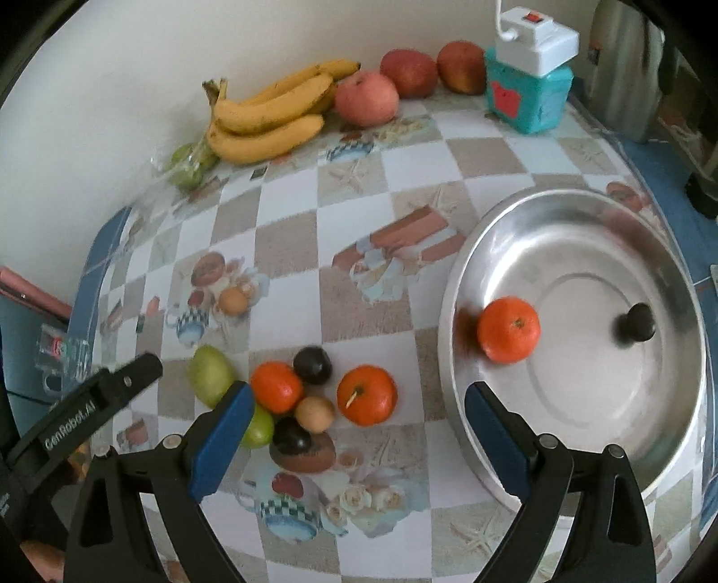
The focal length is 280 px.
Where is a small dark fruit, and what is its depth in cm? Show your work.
Location: (313, 367)
Endpoints: (304, 347), (320, 384)
Size in pixels = √((320 - 304)² + (384 - 347)²) = 40 px
Real size ≈ 2.5 cm
Distance = focal length × real size / size in pixels = 280 × 2.5 / 40 = 17.5 cm
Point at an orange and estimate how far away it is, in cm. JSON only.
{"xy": [507, 328], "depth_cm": 13.2}
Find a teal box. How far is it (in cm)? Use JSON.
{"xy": [527, 102], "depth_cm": 16.9}
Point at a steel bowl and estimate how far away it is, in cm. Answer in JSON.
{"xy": [579, 256], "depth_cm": 15.6}
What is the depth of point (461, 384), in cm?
13.7
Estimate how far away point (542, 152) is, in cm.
19.4
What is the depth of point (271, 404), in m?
0.16
